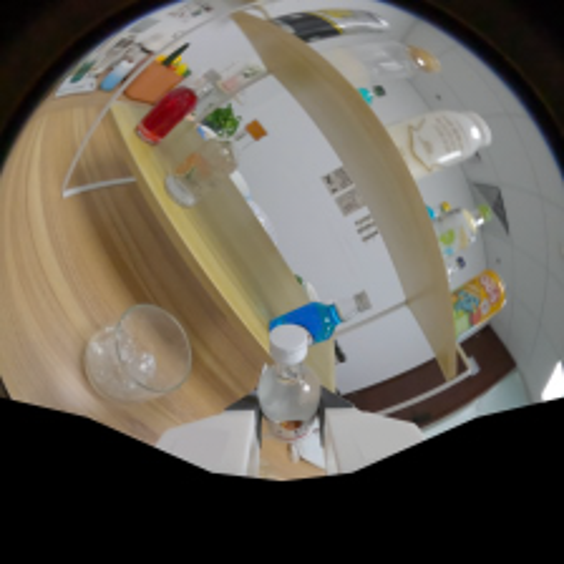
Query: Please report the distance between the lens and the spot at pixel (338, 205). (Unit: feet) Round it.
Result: That's 6 feet.
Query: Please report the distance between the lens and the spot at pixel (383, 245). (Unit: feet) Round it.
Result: That's 6 feet.
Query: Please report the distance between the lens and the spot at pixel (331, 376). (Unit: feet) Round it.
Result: That's 1 foot.
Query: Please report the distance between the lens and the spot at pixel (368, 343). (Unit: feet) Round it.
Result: That's 8 feet.
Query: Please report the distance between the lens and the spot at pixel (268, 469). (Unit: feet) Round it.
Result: That's 1 foot.
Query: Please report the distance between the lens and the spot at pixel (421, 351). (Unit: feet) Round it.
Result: That's 8 feet.
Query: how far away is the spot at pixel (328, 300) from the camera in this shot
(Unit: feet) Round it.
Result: It's 7 feet away.
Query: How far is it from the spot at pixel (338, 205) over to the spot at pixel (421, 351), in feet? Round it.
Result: Just about 7 feet.
